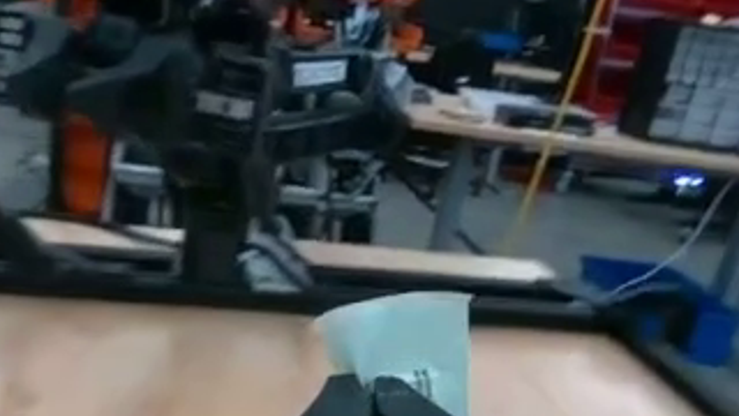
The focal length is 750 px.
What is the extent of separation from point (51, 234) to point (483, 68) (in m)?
3.167

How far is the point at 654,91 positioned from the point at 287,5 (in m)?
1.180

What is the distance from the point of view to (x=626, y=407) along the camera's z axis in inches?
21.59

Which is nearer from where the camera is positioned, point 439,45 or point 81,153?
point 81,153

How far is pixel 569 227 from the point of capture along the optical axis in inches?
141.99

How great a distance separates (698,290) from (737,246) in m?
0.348

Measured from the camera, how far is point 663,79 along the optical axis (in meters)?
2.415

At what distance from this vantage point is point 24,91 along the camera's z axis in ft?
1.295

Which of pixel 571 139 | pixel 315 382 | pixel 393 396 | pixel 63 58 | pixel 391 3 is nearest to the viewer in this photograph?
pixel 393 396

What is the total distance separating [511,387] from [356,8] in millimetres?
1634

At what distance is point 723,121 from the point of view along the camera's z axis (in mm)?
2495

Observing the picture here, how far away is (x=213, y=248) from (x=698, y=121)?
7.311ft

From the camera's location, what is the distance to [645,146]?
2387 mm

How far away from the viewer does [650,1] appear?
3926 mm

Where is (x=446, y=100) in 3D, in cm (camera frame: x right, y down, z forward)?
(23.5, -33.3, 243.9)

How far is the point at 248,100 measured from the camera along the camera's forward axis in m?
0.457

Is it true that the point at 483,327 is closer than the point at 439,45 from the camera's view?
Yes

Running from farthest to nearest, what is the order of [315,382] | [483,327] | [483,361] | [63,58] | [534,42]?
[534,42], [483,327], [483,361], [315,382], [63,58]

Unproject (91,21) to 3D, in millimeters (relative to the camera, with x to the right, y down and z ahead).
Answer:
(-160, -106, 424)

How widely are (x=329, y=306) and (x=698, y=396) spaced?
11.28 inches

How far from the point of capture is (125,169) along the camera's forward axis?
6.877 feet

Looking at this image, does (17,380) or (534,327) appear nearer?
(17,380)

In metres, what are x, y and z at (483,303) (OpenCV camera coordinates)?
(0.097, 0.084, 0.658)
